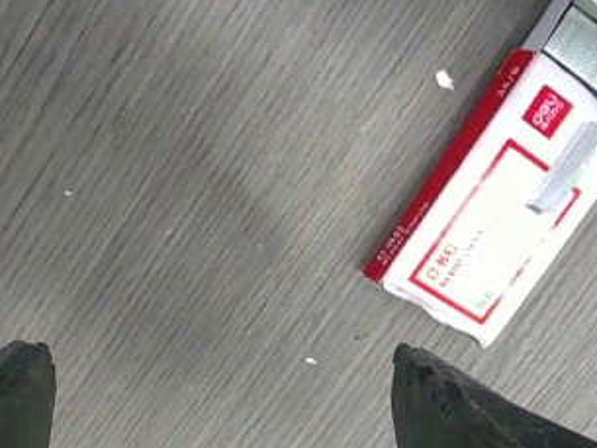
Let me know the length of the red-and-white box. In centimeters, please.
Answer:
~6.7 cm.
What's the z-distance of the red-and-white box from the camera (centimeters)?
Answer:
~18.9 cm.
